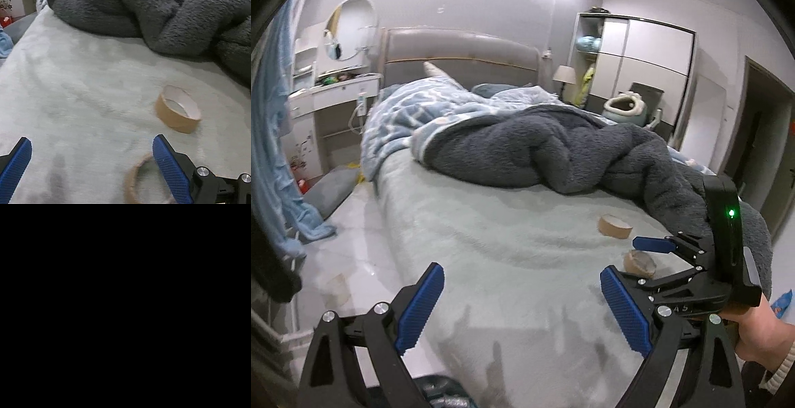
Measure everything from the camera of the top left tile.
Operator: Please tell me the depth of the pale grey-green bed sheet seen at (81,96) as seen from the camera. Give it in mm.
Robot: 193 millimeters
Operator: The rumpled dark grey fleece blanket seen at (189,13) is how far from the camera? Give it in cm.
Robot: 22.0 centimeters
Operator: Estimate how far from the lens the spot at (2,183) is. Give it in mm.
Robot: 59 millimeters
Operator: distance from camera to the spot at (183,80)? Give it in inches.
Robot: 9.1 inches
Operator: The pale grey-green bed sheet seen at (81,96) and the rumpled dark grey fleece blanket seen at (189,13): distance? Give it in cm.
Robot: 19.7 centimeters
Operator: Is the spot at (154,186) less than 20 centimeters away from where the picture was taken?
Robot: yep
